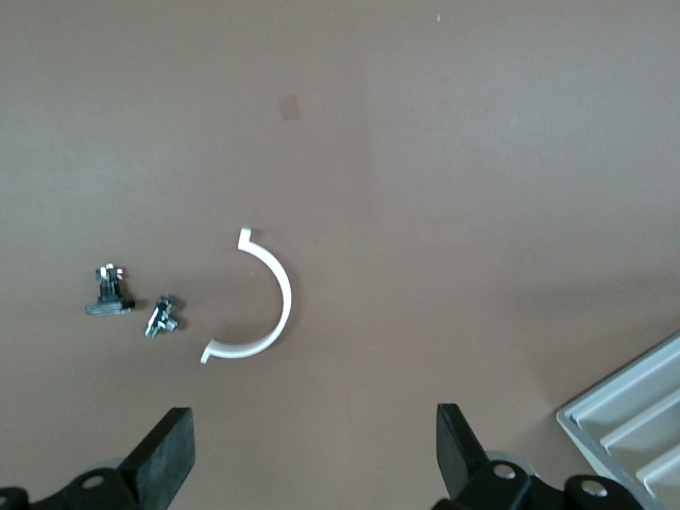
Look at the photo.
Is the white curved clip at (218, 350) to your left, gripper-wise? yes
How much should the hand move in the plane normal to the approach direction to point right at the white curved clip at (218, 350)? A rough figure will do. It's 163 millimetres to the left and 98 millimetres down in the gripper's frame.
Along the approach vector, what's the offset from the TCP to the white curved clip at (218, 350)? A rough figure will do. About 397 millimetres along the axis.
